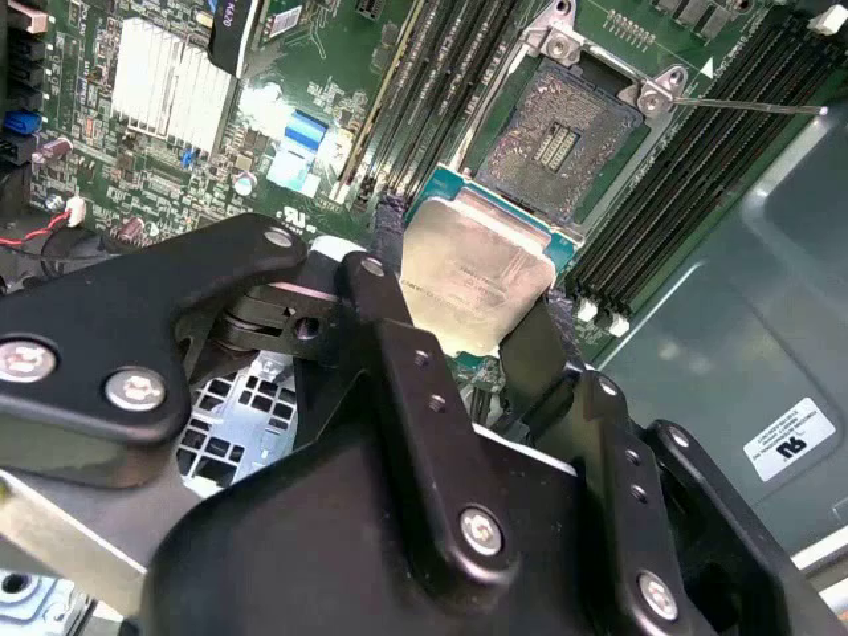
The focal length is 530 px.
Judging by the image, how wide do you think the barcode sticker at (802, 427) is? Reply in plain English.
The span of the barcode sticker at (802, 427) from edge to edge is 1.4 cm.
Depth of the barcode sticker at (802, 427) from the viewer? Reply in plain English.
In this image, the depth of the barcode sticker at (802, 427) is roughly 17.9 cm.
